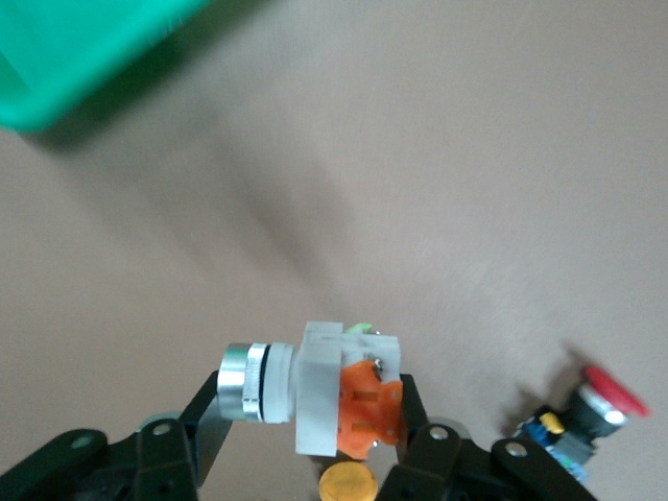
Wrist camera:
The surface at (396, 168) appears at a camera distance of 23 centimeters.
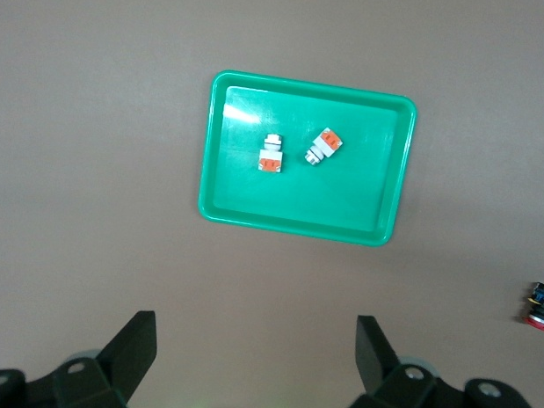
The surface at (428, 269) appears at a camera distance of 61 centimeters.
